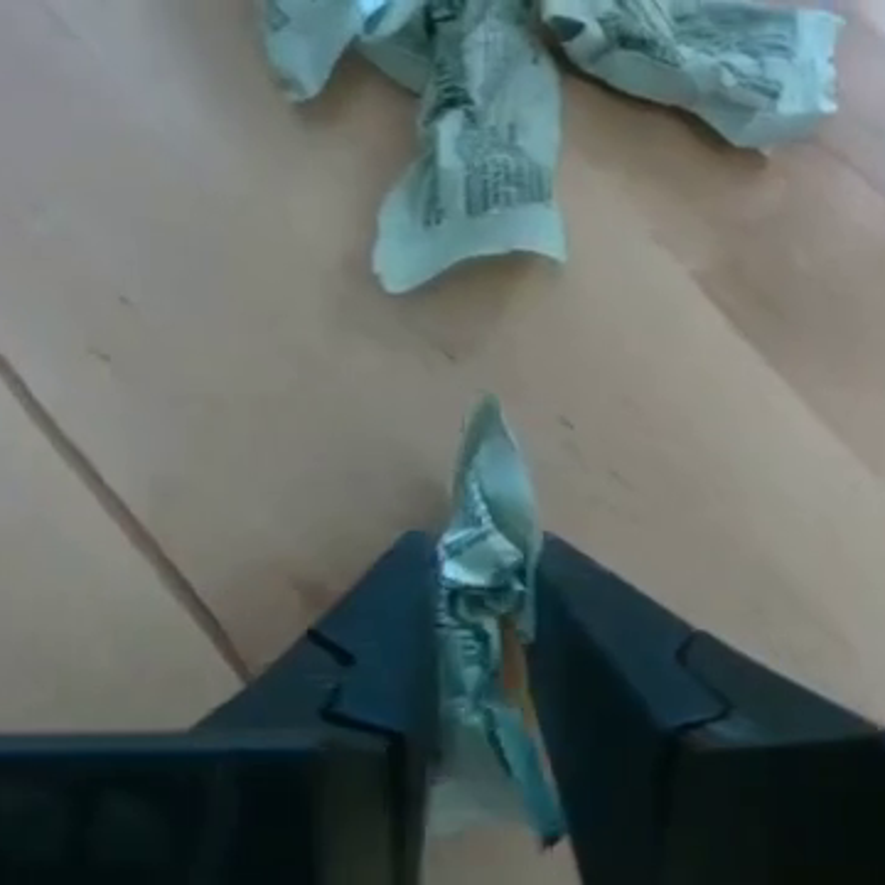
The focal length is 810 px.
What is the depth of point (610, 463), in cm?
11.6
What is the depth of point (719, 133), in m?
0.128
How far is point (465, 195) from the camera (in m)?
0.113
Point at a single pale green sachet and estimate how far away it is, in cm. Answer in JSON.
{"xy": [487, 554], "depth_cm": 10.0}
